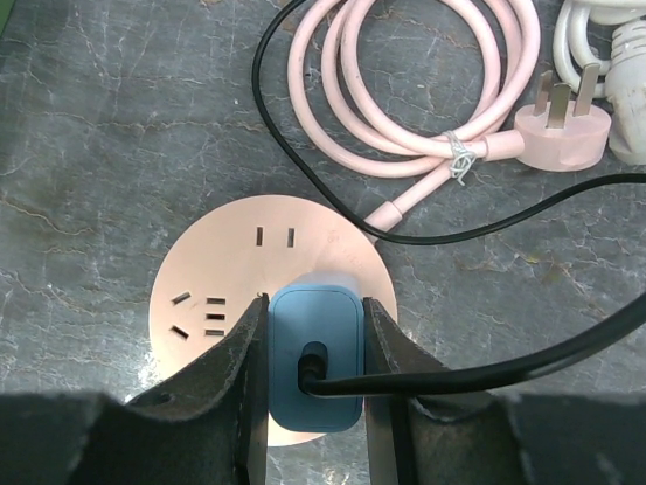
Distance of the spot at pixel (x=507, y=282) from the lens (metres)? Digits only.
0.208
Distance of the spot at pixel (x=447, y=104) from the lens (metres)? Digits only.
0.213
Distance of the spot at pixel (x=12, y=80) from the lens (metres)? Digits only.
0.221
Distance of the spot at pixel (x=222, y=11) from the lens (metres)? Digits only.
0.219
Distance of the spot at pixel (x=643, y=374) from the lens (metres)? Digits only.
0.204
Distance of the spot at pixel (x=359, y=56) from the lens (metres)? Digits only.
0.215
